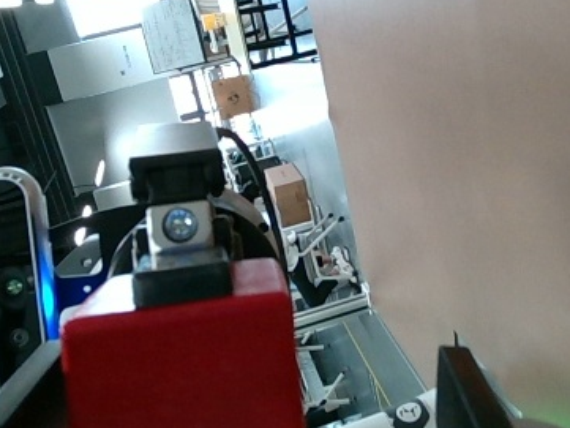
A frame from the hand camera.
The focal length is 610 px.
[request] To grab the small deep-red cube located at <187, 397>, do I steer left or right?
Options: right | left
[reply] left
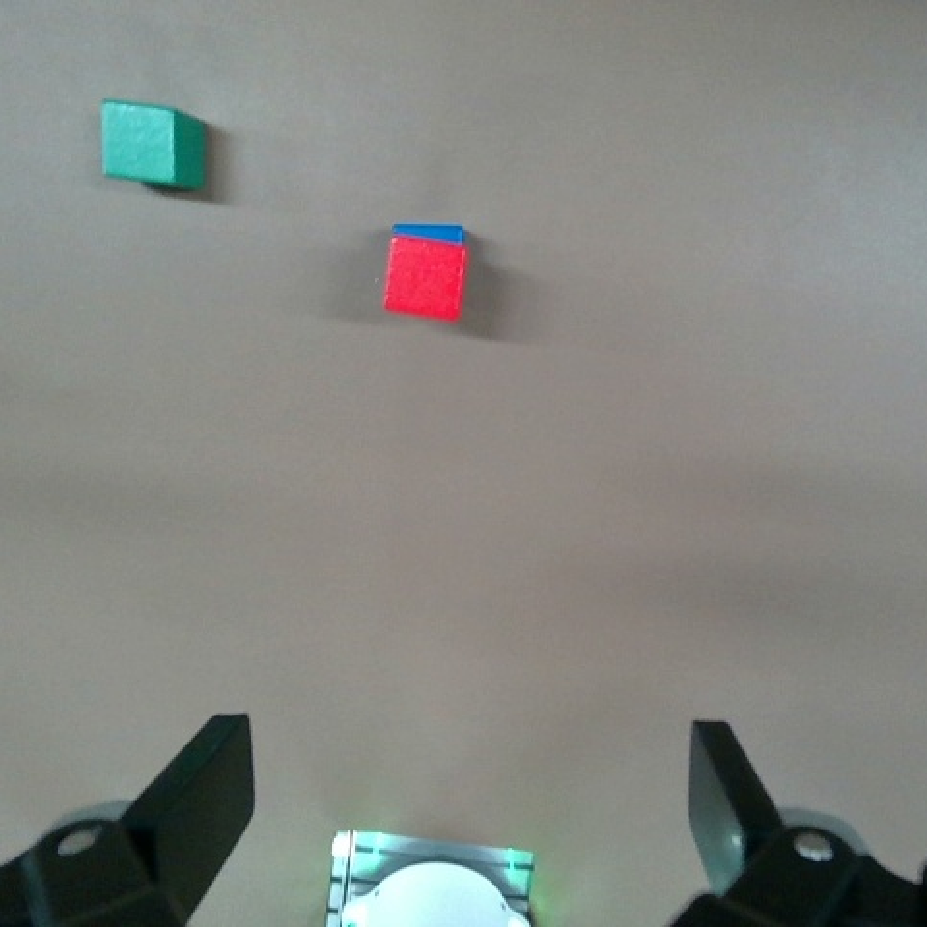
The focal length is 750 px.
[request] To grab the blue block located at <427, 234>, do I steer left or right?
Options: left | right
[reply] left
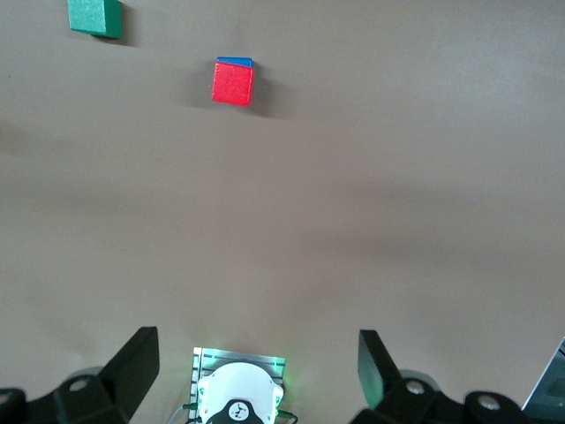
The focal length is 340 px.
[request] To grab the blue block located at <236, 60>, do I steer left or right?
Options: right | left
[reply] left
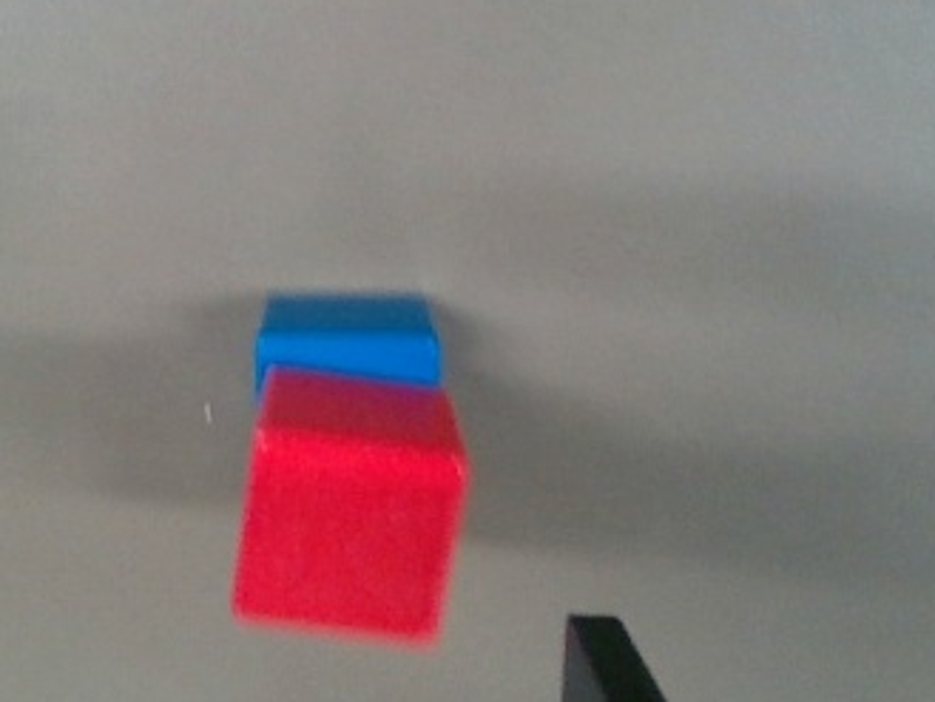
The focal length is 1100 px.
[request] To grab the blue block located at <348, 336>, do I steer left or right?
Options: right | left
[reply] right
